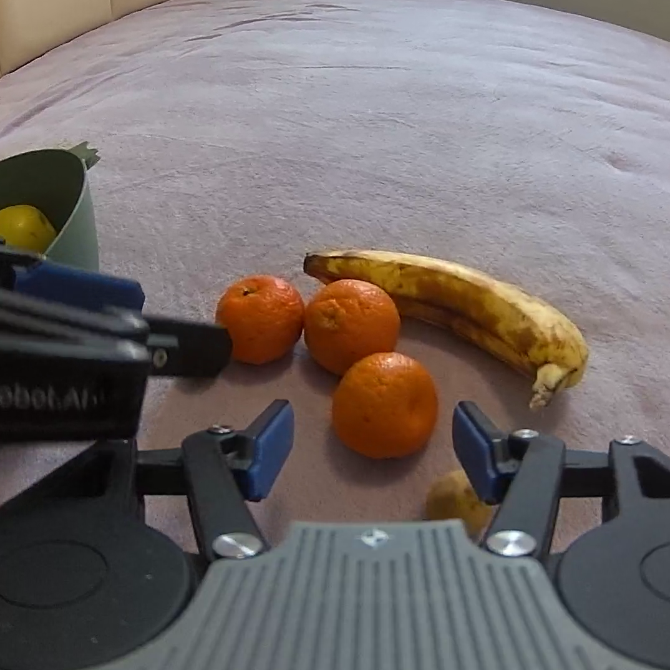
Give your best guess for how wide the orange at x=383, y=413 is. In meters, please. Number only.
0.044
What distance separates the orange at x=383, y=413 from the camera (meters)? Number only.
0.183
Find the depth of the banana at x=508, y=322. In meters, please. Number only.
0.214
